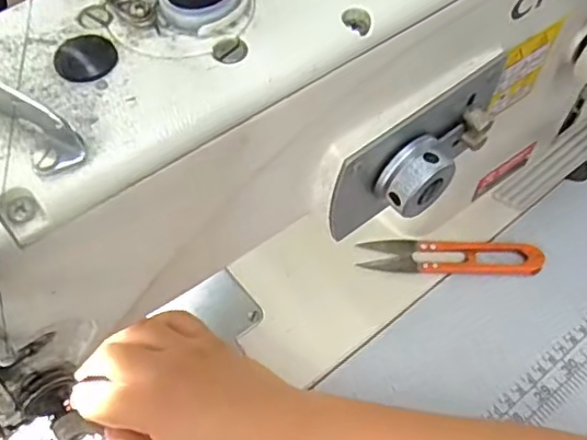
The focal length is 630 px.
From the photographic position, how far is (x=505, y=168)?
434 mm

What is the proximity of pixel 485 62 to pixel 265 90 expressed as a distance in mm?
134

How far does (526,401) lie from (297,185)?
210 millimetres

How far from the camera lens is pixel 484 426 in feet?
1.053

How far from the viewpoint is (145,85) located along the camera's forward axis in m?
0.207

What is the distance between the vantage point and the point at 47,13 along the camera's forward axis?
226 mm

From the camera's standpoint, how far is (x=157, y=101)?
20.4 centimetres

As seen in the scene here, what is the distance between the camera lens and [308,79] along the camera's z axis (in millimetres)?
219

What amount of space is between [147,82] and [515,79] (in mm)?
211

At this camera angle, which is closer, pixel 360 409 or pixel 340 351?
pixel 360 409

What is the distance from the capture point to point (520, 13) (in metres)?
0.284

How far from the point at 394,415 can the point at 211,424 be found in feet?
0.311

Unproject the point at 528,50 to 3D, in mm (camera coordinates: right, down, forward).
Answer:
(117, -84, 319)

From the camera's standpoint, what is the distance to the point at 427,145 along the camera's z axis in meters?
0.293

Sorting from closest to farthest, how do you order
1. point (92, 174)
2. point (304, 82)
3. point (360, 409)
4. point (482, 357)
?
point (92, 174) < point (304, 82) < point (360, 409) < point (482, 357)

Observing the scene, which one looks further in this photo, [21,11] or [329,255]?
[329,255]

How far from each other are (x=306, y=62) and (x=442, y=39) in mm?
79

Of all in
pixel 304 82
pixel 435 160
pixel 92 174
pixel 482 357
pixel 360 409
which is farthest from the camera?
pixel 482 357

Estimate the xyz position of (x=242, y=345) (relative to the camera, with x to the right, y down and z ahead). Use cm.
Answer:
(-3.2, 7.9, 39.9)

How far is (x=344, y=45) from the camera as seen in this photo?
0.733ft

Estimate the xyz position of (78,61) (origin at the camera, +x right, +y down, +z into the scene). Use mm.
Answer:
(-75, -55, 219)

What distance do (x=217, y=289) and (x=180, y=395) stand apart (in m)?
0.092

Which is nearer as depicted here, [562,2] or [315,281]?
[562,2]
